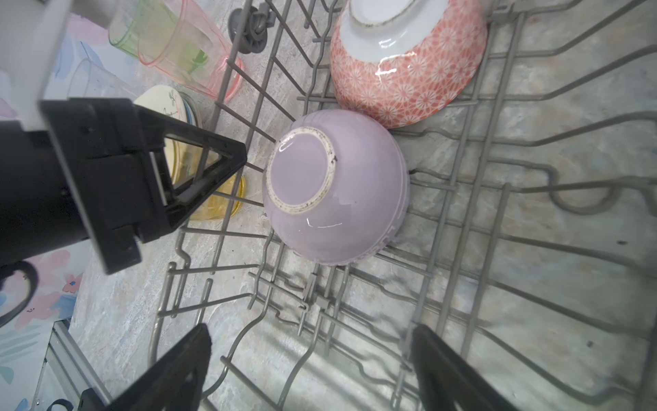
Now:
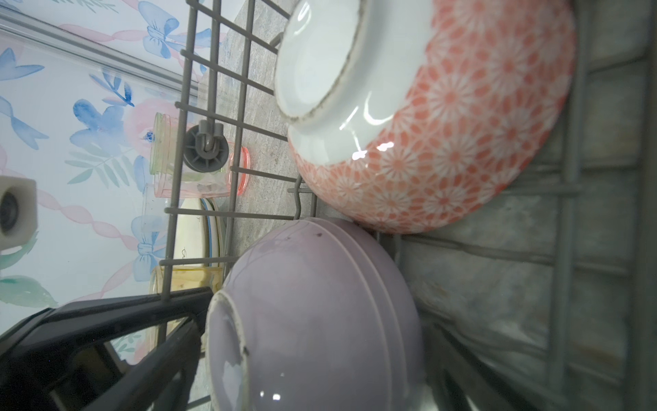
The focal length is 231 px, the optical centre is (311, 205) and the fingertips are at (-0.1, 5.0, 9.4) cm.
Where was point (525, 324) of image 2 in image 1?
[442, 168]
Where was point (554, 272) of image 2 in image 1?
[459, 143]
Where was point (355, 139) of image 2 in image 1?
[400, 47]
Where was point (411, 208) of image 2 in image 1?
[410, 100]
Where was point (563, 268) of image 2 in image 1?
[463, 140]
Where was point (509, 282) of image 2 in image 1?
[439, 150]
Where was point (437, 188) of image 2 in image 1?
[427, 88]
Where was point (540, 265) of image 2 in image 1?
[454, 140]
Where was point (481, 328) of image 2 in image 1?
[422, 173]
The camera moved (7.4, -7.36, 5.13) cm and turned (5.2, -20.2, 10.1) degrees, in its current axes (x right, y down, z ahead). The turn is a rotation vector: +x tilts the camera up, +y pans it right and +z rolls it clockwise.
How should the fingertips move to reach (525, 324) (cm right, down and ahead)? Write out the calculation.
In image 1: (442, 168)
Lens distortion: small
Corrected for the turn = (442, 168) rotated by (-5.2, 20.2, -10.1) degrees = (568, 143)
Parallax in y = 143 − 324 = -181 px
Pixels from centre = 143 − 205 = -62 px
Depth = (focal length × move down − pixels from centre × move ahead) ÷ parallax = (231 × (-7.36) − (-62) × 5.13) ÷ (-181) = (-1700.16 − (-318.06)) ÷ (-181) = -1382.1 ÷ (-181) = 7.6 cm
Right of the camera ≈ 7.1 cm
Down from the camera ≈ 3.7 cm
From the fingertips = (right, down, depth) − fingertips = (7.1, 3.7, 7.6) − (-0.1, 5.0, 9.4) = (7.2, -1.3, -1.8) cm
Is that point where the fingertips would close? no
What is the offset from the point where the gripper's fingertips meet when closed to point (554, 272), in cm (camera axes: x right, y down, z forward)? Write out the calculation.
In image 1: (459, 143)
Lens distortion: small
Corrected for the turn = (459, 143) rotated by (-5.2, 20.2, -10.1) degrees = (588, 105)
Parallax in y = 105 − 272 = -167 px
Pixels from centre = 105 − 205 = -100 px
Depth = (focal length × move down − pixels from centre × move ahead) ÷ parallax = (231 × (-7.36) − (-100) × 5.13) ÷ (-167) = (-1700.16 − (-513)) ÷ (-167) = -1187.16 ÷ (-167) = 7.1 cm
Right of the camera ≈ 7.6 cm
Down from the camera ≈ 1.9 cm
From the fingertips = (right, down, depth) − fingertips = (7.6, 1.9, 7.1) − (-0.1, 5.0, 9.4) = (7.7, -3.1, -2.3) cm
Is that point where the fingertips would close? no
